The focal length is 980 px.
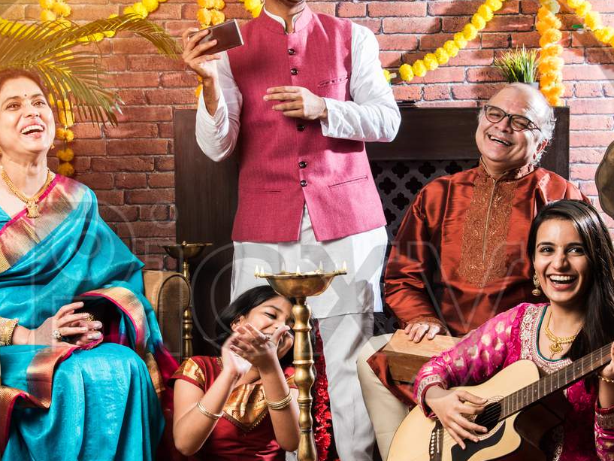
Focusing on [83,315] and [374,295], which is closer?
[83,315]

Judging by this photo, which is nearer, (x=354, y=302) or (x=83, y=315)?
(x=83, y=315)

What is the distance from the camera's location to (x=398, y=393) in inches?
111

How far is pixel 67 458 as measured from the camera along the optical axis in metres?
2.40

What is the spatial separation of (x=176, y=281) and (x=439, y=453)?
1.11 metres

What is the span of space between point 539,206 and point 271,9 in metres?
1.10

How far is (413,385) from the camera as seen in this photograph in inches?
108

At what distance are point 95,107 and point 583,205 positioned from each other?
243 cm

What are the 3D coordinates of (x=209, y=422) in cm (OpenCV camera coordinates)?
(-24, 48, 242)

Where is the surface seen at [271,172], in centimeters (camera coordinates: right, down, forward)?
(-12, -19, 327)

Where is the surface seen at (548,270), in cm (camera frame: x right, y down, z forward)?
(57, 9, 232)

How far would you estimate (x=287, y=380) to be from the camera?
260 cm

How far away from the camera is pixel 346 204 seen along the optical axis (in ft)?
10.7

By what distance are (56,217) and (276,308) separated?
84 cm

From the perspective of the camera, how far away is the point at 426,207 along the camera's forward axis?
3125mm

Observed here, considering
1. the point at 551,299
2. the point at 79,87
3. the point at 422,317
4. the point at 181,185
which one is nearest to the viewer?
the point at 551,299

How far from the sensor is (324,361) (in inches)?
124

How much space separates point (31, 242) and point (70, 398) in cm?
60

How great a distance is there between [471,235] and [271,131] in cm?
76

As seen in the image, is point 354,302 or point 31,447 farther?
point 354,302

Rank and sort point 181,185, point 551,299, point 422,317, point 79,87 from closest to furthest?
point 551,299, point 422,317, point 79,87, point 181,185

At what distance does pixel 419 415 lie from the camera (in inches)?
97.6

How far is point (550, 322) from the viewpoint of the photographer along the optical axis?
7.78ft
